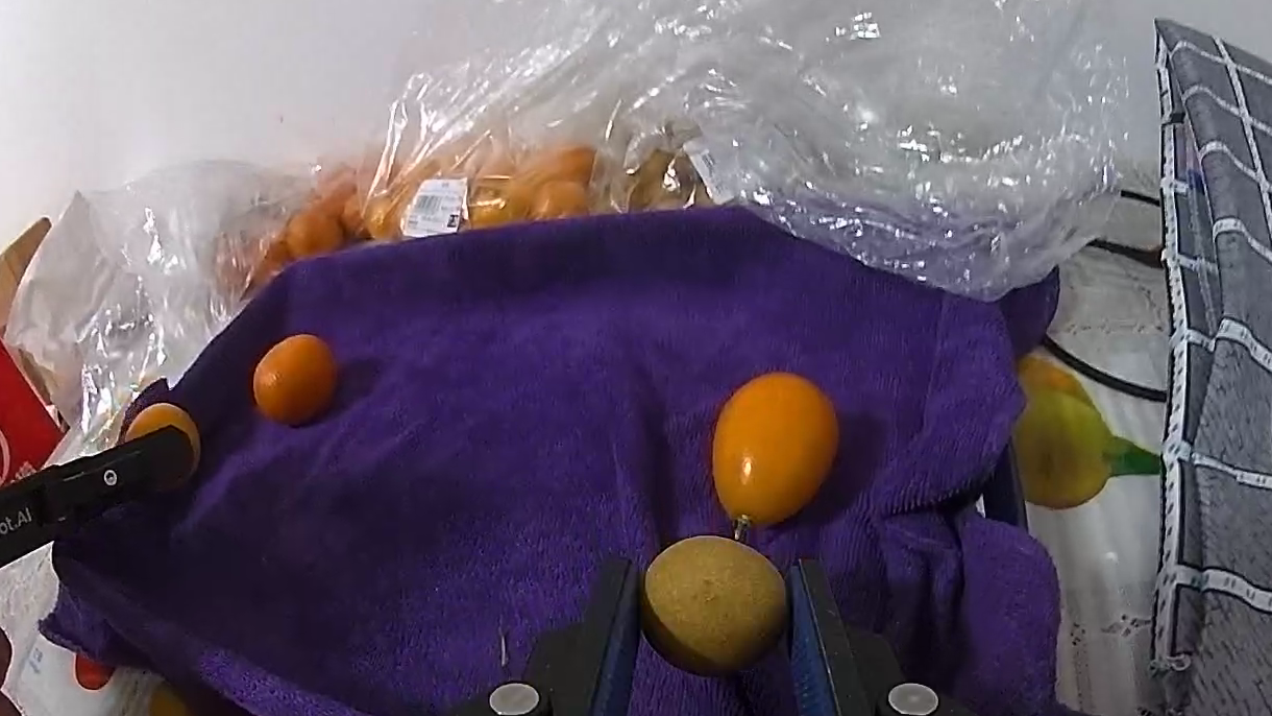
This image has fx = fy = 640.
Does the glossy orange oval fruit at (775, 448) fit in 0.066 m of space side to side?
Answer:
yes
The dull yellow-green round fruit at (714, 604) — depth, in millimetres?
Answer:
106 mm
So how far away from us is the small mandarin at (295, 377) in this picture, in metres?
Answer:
0.224 m
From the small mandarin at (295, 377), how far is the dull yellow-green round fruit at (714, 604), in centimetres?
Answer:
21.4 cm
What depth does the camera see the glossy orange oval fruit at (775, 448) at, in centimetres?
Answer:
15.6 cm
